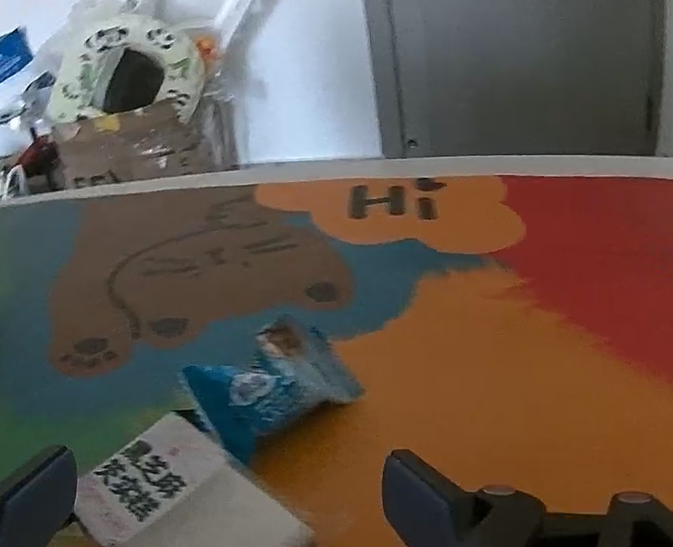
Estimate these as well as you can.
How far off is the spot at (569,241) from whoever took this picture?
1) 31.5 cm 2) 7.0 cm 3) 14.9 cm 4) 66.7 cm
1)
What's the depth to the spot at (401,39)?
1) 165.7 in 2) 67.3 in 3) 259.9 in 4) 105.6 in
2)
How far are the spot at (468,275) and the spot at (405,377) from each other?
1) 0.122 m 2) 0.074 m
2)
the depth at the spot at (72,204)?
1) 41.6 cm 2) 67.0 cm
1)
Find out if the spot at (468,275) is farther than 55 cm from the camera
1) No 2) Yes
1)
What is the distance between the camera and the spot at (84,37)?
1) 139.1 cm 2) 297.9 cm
1)
